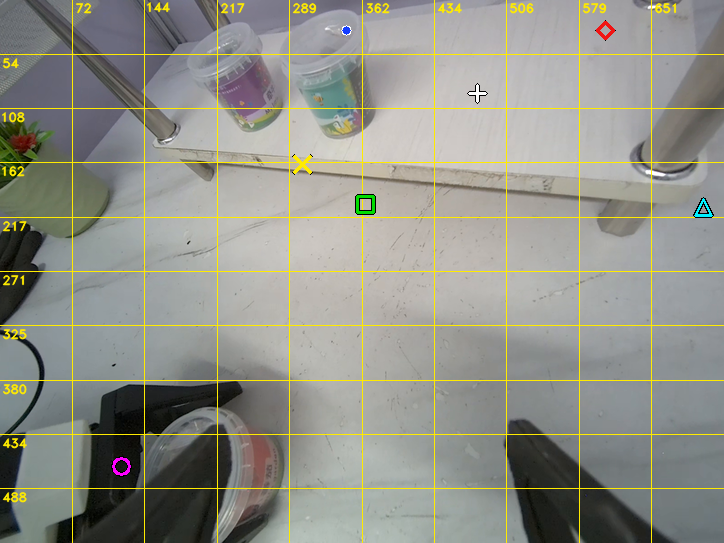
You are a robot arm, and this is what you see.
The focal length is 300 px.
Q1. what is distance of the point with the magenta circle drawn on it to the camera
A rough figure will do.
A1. 20 centimetres

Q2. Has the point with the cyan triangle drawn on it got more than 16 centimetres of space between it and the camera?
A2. Yep

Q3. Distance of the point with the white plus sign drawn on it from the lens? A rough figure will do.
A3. 25 centimetres

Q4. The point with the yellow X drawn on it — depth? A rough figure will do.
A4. 28 centimetres

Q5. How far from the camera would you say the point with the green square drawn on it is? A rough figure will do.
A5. 31 centimetres

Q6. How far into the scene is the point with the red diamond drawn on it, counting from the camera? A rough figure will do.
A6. 24 centimetres

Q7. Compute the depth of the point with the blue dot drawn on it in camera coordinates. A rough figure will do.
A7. 23 centimetres

